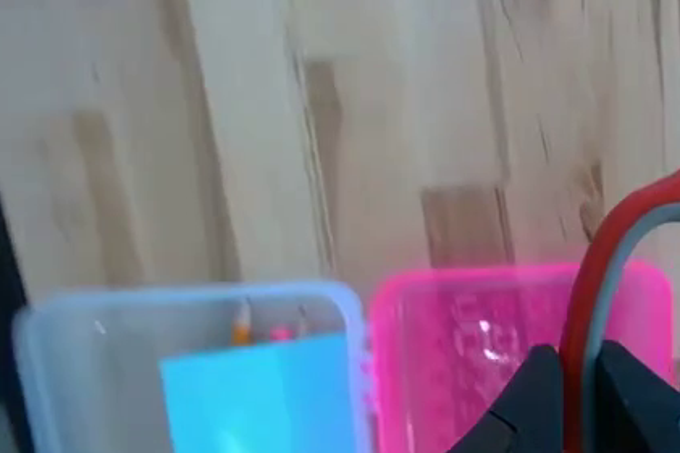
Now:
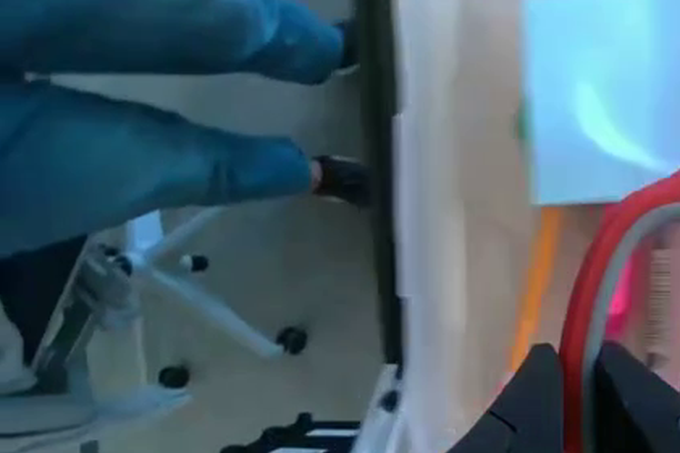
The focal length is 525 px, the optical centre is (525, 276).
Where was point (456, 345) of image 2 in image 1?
out of view
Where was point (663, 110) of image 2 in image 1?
[297, 440]
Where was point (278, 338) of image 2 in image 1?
out of view
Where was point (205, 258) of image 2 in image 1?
out of view
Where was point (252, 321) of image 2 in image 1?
out of view
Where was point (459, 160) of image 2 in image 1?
out of view
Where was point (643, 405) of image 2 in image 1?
on the gripper
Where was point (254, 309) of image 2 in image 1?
out of view
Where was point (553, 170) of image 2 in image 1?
out of view
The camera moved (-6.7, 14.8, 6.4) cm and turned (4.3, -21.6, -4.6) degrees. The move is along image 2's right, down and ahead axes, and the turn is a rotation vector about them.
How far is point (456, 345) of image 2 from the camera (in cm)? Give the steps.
In image 1: out of view, so can't triangulate
Depth by eye ≈ 23.4 cm
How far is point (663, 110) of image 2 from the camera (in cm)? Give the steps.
In image 1: (297, 440)
Lens distortion: small
Without the rotation = (297, 440) rotated by (-4.3, 21.6, 4.6) degrees = (492, 458)
Shift in y = 458 − 110 = 348 px
Pixels from centre = 458 − 276 = 182 px
Depth = (focal length × move down − pixels from centre × move ahead) / shift = (525 × 14.8 − 182 × 6.4) / 348 = (7770 − 1164.8) / 348 = 6605.2 / 348 = 19.0 cm
